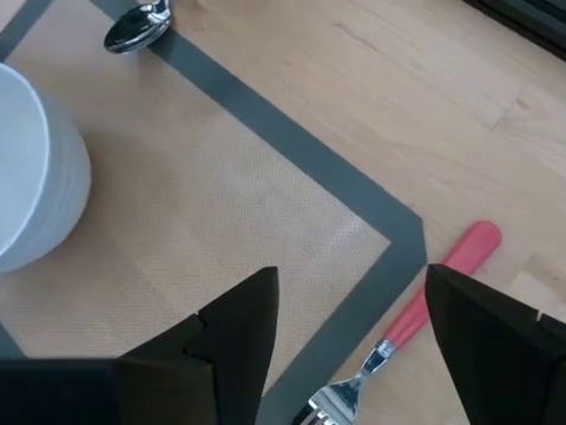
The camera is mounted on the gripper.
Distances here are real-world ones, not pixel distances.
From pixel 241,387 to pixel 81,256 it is 28.3cm.
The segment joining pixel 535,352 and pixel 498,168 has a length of 20.9cm.
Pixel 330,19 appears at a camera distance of 28.6cm.
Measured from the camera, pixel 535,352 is 5.7cm away.
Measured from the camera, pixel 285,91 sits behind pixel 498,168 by 5.2cm.
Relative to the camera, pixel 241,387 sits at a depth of 7.3cm.
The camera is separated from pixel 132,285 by 29.6cm.
